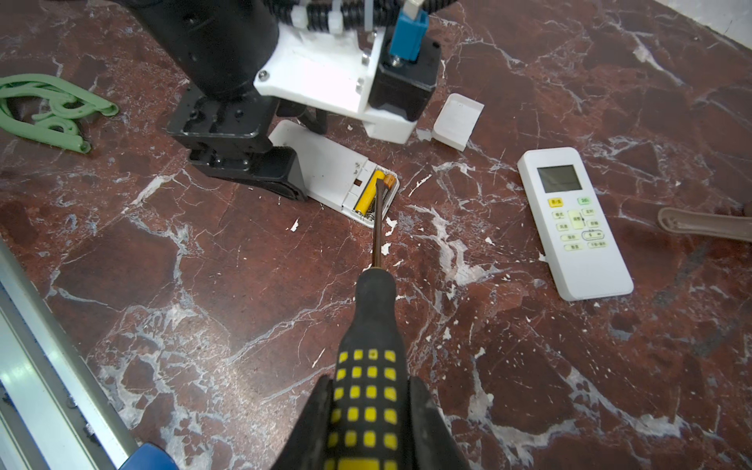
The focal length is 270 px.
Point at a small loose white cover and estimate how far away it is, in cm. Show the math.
Location: (457, 120)
Edge pixels: (439, 113), (473, 128)
Span in the image = √((473 − 439)² + (128 − 113)²) = 37 px
Physical span ≈ 3.9 cm
Depth = focal length × physical span / span in the image = 270 × 3.9 / 37 = 28.5 cm
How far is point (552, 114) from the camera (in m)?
0.287
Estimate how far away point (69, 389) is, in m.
0.196
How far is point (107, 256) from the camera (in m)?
0.228
